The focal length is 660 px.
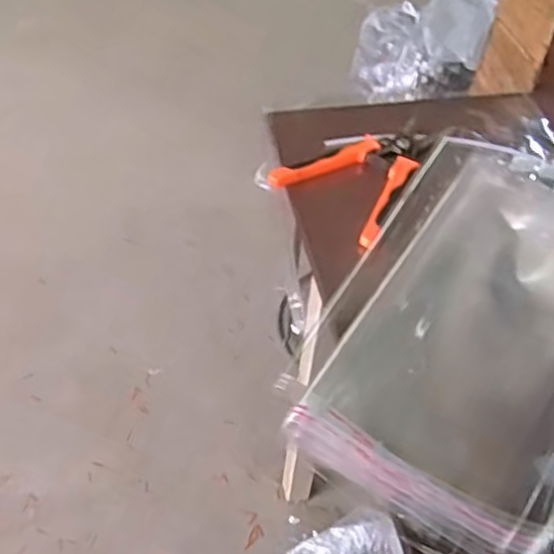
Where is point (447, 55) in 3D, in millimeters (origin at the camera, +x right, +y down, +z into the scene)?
(454, -592, 1716)

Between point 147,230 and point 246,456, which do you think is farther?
point 147,230

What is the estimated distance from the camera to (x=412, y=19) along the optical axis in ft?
5.88

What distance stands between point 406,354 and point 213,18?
1.98 m

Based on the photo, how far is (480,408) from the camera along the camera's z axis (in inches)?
20.56

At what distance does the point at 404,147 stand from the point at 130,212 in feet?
3.79

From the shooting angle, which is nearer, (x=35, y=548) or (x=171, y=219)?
(x=35, y=548)

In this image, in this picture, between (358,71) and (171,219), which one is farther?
(358,71)

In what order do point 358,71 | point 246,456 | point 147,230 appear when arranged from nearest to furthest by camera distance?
point 246,456, point 147,230, point 358,71

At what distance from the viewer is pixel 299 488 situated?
1.15 metres

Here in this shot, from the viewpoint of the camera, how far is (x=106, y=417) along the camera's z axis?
1.27 m

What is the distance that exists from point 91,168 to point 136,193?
0.16 metres

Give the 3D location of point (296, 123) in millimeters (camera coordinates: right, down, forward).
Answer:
(22, -172, 731)

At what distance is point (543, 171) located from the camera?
2.268 ft

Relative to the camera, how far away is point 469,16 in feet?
5.49

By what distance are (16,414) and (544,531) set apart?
3.505ft

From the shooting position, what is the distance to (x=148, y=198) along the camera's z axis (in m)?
1.77

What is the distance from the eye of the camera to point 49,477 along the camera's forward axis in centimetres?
119.0

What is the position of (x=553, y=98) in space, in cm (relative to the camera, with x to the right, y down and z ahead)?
(34.4, -22.1, 79.6)

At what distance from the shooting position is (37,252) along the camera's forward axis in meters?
1.60

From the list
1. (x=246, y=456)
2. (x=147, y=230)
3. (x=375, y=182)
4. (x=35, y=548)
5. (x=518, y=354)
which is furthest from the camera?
(x=147, y=230)

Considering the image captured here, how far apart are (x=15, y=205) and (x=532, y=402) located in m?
1.50

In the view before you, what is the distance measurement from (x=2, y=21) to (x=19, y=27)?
0.188 feet
